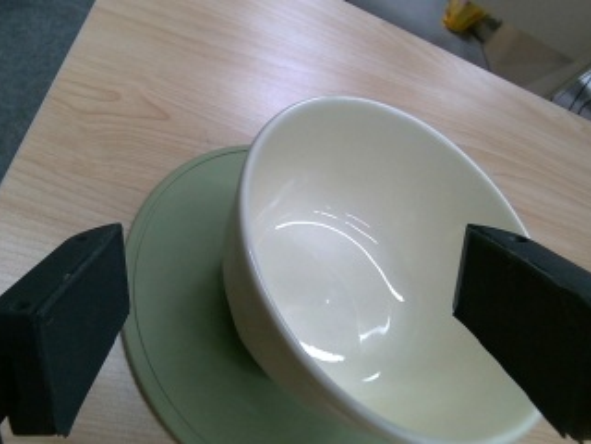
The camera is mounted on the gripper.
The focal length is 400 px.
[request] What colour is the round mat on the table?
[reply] Muted green.
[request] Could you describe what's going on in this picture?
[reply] A glossy, empty, cream-coloured bowl sits tilted over a round green mat or plate on a light wood-grain surface. Two dark gripper fingers reach in from the left and right edges, and a small yellow object is blurry in the background at the top.
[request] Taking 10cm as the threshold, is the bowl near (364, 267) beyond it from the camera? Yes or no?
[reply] Yes
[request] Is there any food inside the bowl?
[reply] No, it's empty.
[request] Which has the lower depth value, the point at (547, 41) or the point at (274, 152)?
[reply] point at (274, 152)
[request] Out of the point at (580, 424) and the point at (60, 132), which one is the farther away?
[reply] point at (60, 132)
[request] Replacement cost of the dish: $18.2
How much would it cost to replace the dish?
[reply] $18.2
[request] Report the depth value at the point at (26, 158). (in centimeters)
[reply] 15.4
